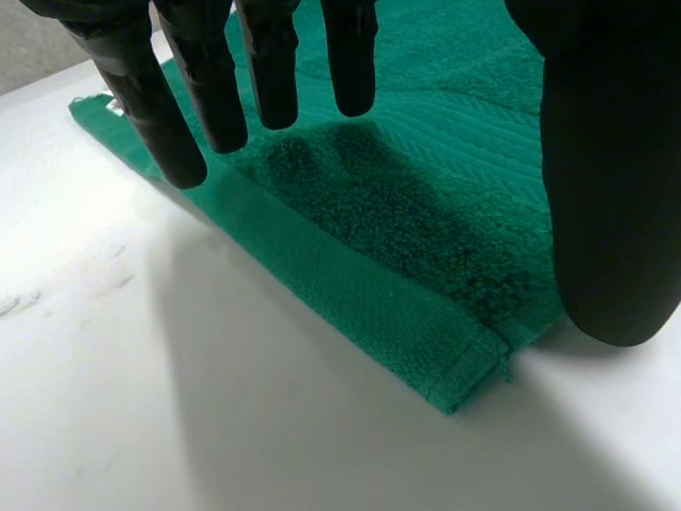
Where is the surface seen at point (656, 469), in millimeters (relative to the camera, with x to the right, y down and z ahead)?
(59, 40, 86)

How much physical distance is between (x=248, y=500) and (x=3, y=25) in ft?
2.319

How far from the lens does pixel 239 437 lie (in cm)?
11.1

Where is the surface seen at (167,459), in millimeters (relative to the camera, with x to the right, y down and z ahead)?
(-40, 47, 111)

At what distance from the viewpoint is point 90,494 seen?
0.110 m

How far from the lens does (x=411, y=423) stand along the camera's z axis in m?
0.103

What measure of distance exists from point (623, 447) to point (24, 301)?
192 mm

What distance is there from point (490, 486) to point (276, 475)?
44mm

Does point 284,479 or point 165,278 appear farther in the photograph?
point 165,278

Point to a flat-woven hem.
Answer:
(337,284)

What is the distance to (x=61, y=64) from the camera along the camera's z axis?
0.636 m

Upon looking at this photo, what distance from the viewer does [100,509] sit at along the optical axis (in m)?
0.107

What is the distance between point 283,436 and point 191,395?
0.029 meters

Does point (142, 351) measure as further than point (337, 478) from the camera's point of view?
Yes

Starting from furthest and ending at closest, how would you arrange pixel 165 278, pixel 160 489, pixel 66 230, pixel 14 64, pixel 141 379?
pixel 14 64
pixel 66 230
pixel 165 278
pixel 141 379
pixel 160 489

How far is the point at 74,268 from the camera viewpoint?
184 millimetres

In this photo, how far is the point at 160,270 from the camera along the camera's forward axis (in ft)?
0.544

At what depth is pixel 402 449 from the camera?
0.099 m
